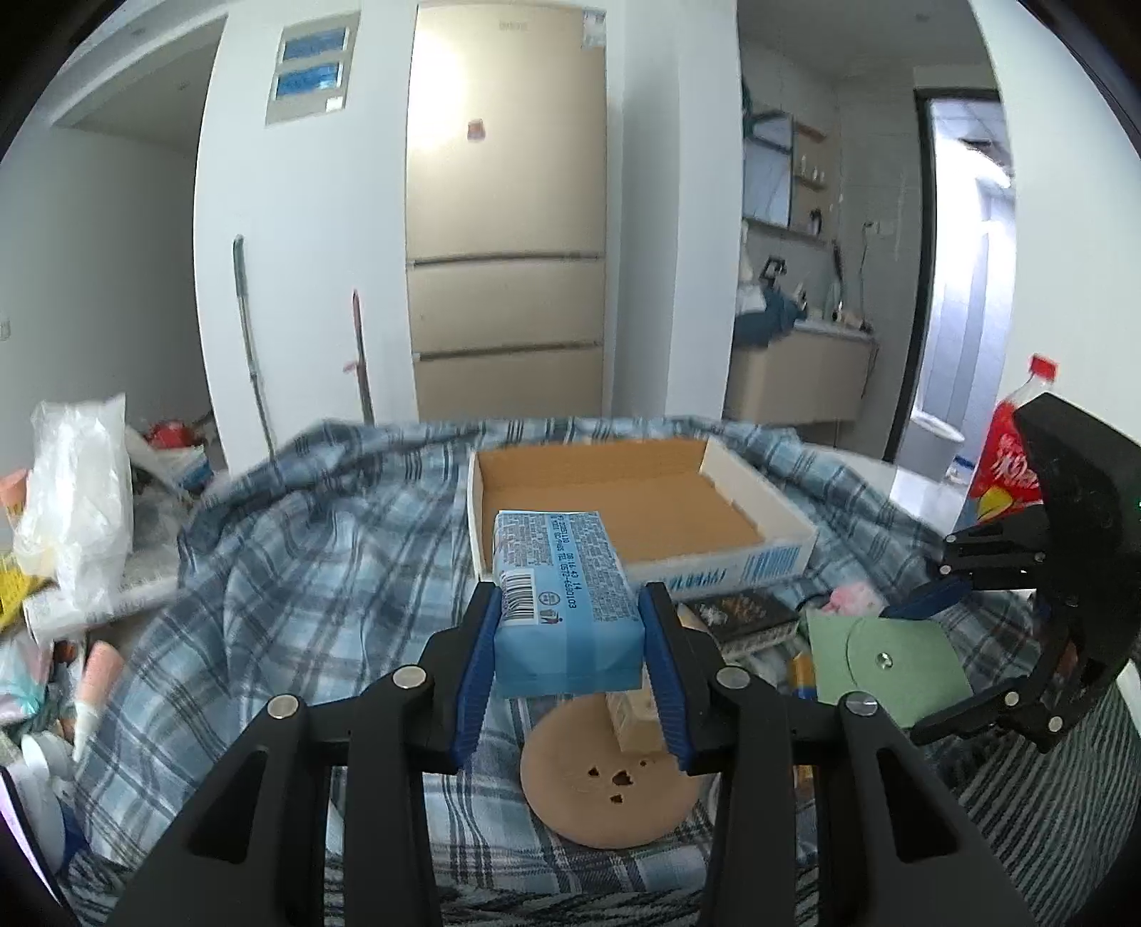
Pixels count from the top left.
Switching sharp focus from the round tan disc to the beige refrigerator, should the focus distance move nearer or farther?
farther
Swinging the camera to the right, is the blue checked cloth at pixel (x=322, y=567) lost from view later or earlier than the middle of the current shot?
earlier
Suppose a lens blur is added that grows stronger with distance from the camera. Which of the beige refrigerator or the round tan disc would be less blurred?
the round tan disc
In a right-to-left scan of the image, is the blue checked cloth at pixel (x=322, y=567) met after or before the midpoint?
after
